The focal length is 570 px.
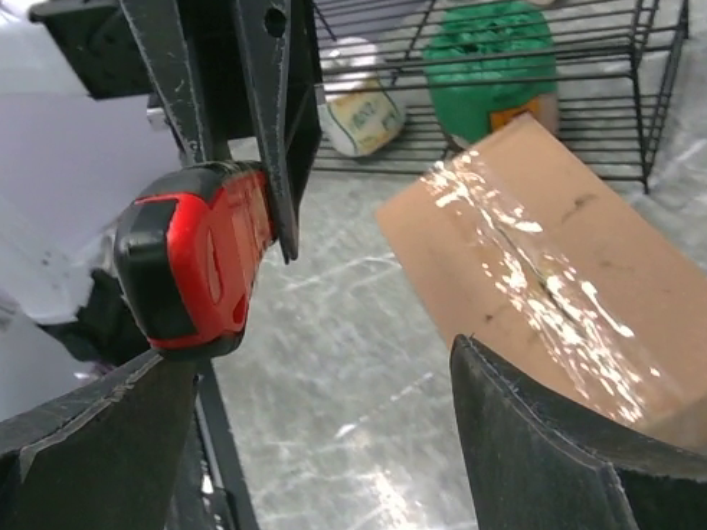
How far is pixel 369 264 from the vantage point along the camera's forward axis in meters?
0.623

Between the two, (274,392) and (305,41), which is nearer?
(305,41)

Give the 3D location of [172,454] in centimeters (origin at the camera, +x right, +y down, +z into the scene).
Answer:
(-4.0, 4.1, 12.1)

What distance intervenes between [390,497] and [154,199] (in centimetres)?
42.9

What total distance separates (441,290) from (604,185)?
14.2 centimetres

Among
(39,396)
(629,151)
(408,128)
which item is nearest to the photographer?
(629,151)

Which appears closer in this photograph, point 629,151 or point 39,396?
point 629,151

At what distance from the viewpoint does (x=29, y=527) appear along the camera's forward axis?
0.071 meters

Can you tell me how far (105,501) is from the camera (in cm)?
9.2

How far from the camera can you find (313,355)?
1.944 feet

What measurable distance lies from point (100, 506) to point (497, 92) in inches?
19.25

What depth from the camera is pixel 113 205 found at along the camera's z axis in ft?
2.932

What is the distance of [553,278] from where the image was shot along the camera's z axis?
15.72 inches

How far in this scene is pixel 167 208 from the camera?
0.105m

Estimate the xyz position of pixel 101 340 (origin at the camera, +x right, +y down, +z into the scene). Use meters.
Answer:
(-0.281, 0.084, 0.620)

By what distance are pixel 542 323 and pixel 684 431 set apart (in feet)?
0.349

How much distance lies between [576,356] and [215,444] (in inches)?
15.43

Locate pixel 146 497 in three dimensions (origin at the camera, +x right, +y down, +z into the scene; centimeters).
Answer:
(-4.1, 4.5, 10.8)

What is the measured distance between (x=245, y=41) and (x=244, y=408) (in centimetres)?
47.1

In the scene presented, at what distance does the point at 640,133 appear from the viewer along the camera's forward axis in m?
0.456

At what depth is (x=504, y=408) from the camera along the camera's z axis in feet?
0.339

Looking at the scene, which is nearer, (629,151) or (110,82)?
(110,82)

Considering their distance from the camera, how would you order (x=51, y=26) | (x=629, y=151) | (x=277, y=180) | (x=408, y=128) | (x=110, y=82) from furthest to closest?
(x=408, y=128)
(x=629, y=151)
(x=110, y=82)
(x=51, y=26)
(x=277, y=180)
